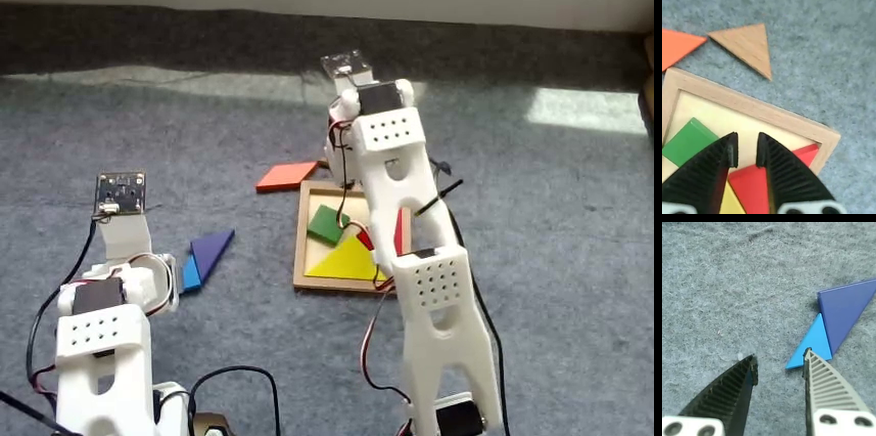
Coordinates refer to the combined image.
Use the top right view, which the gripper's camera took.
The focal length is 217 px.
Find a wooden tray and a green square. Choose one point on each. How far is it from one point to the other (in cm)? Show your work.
Wooden tray: at (752, 107), depth ~ 14.3 cm
Green square: at (689, 142), depth ~ 14.7 cm
Offset across the image ~ 4.8 cm
Depth offset = 14.7 - 14.3 = 0.4 cm
Distance = sqrt(offset across the image**2 + depth offset**2) = sqrt(4.8**2 + 0.4**2) = 4.8 cm
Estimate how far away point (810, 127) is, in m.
0.15
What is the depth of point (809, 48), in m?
0.14
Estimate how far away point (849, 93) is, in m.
0.15
